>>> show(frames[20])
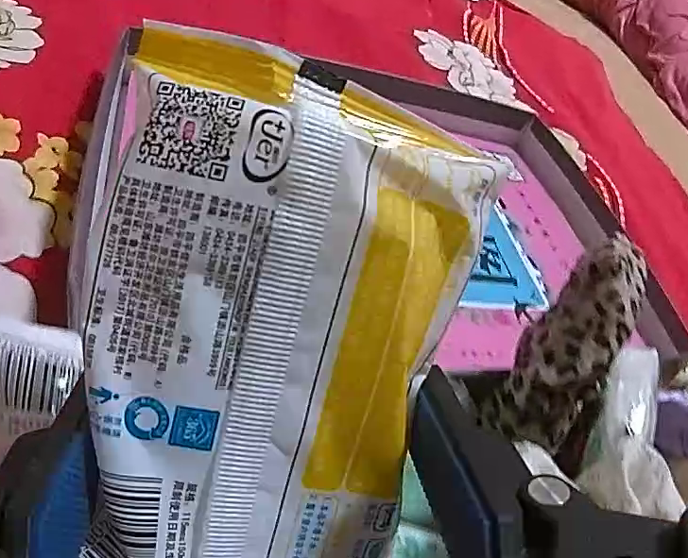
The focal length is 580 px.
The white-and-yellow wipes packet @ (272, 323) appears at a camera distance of 3.8 inches.
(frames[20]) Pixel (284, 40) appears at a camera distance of 16.1 inches.
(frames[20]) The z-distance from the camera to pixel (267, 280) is 3.8 inches.
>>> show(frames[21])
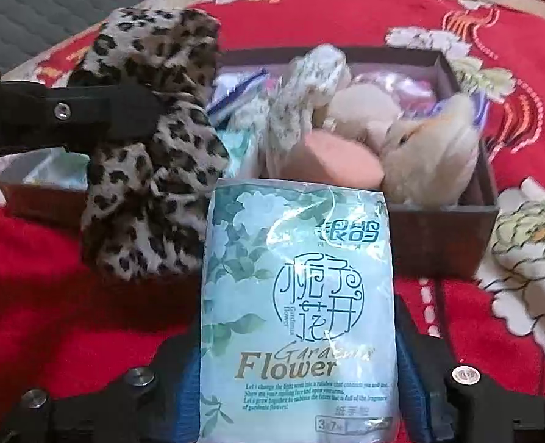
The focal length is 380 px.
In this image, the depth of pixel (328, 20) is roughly 18.0 inches.
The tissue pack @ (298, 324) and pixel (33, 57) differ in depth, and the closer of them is the tissue pack @ (298, 324).
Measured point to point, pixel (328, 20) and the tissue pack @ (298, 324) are 18.7 inches apart.
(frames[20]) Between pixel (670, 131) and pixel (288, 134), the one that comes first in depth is pixel (288, 134).
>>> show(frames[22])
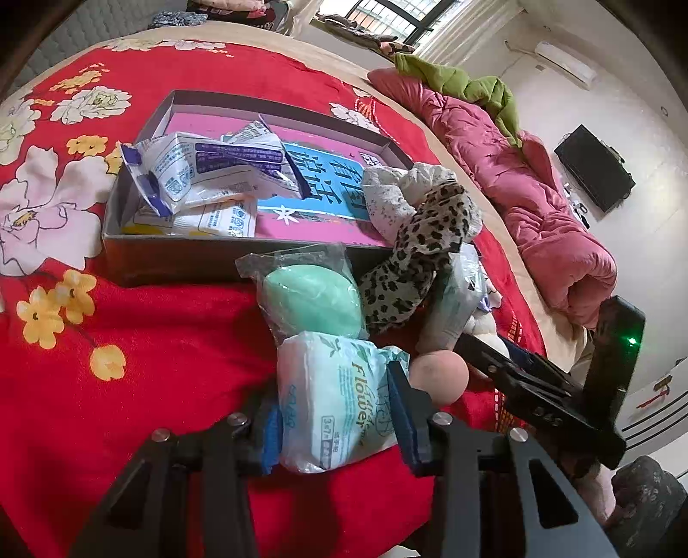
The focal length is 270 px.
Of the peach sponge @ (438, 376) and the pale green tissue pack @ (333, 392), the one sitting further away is the peach sponge.
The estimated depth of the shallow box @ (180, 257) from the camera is 4.1 inches.
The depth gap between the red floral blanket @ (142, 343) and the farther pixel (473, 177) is 25.2 inches.
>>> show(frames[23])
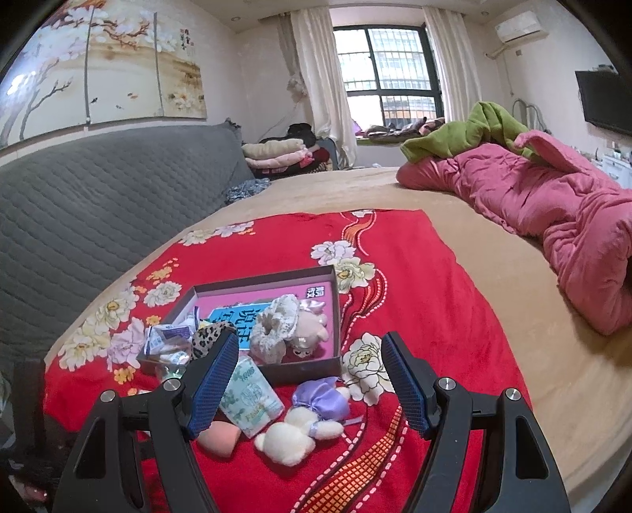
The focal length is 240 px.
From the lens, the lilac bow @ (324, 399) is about 8.5 inches away.
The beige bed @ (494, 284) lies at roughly 14.0 inches from the camera.
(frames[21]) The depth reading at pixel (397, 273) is 6.2 inches.
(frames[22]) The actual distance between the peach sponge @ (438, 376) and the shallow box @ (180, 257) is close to 6.0 inches.
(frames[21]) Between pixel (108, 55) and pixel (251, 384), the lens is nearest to pixel (251, 384).
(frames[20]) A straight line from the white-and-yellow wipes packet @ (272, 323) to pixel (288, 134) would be 1.3 inches long.
